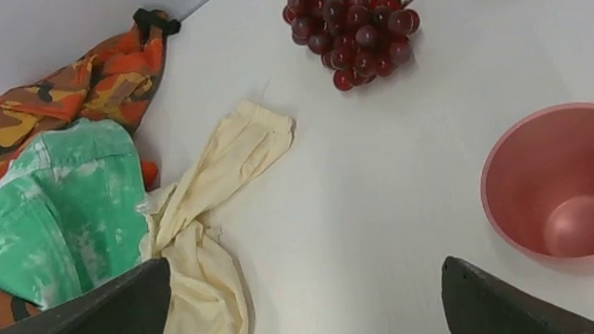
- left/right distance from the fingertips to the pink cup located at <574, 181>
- right 159mm
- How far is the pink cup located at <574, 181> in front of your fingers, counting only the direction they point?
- about 109mm
